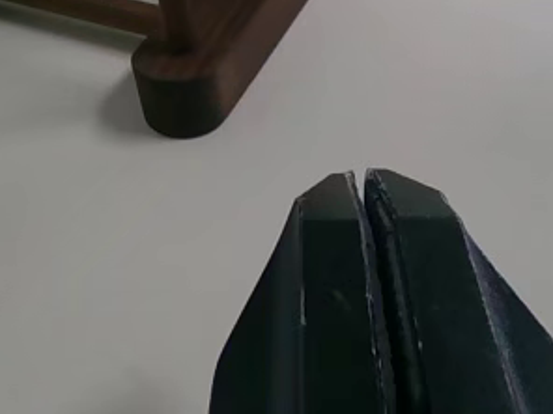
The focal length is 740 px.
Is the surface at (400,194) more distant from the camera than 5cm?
Yes

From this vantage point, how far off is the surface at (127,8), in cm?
Around 21.1cm.

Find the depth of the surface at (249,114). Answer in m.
The camera is 0.205m from the surface at (249,114).

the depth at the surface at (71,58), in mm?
Close to 224mm.

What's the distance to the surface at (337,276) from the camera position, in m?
The camera is 0.072m from the surface at (337,276).

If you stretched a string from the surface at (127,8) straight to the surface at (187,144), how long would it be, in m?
Close to 0.047m.

